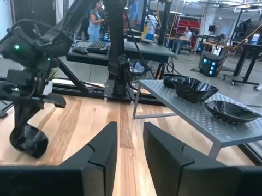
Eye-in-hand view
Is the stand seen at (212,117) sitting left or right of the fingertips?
Right
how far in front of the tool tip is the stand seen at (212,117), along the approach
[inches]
9.6 in
